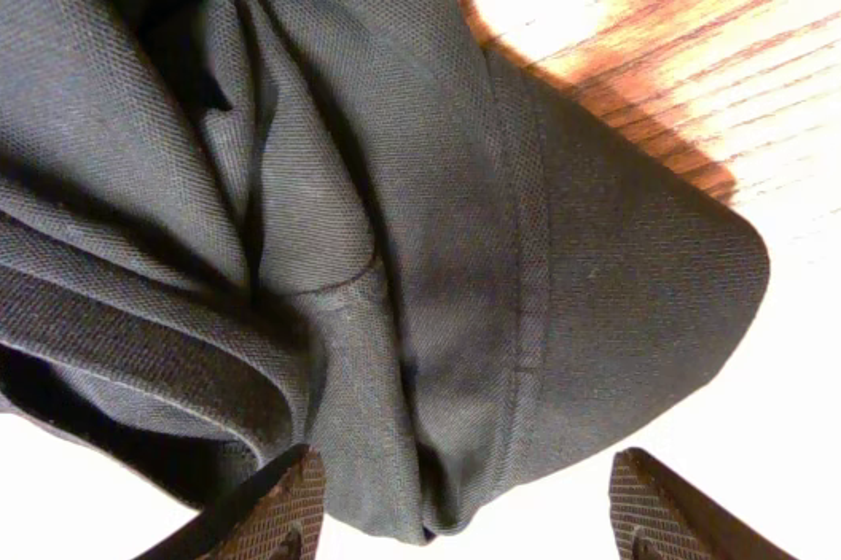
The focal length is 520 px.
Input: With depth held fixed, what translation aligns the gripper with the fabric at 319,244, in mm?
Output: left by 39 mm; up by 24 mm
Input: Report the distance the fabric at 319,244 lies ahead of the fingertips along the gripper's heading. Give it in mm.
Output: 57 mm
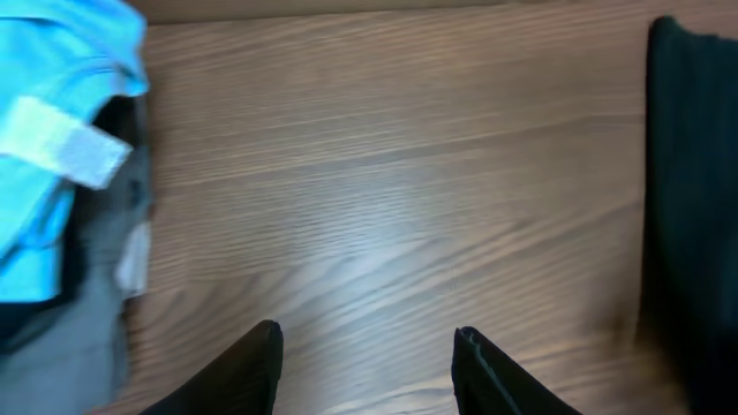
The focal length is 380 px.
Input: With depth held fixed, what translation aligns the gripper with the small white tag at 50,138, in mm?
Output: left by 148 mm; up by 25 mm
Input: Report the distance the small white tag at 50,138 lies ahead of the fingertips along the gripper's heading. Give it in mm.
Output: 98 mm
